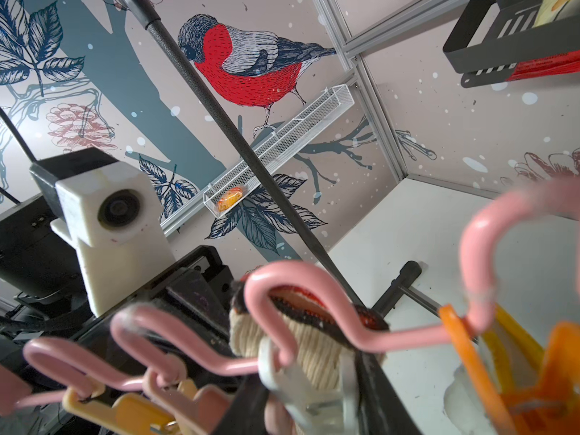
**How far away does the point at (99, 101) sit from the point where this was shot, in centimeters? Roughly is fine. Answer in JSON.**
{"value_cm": 57}

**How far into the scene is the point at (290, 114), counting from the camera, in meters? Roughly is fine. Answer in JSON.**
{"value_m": 0.70}

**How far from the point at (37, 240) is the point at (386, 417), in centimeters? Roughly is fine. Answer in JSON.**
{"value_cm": 23}

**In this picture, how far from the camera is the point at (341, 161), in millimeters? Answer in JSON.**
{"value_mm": 785}

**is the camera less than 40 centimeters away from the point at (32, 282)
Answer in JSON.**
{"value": true}

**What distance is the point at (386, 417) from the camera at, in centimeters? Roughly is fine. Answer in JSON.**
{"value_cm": 6}

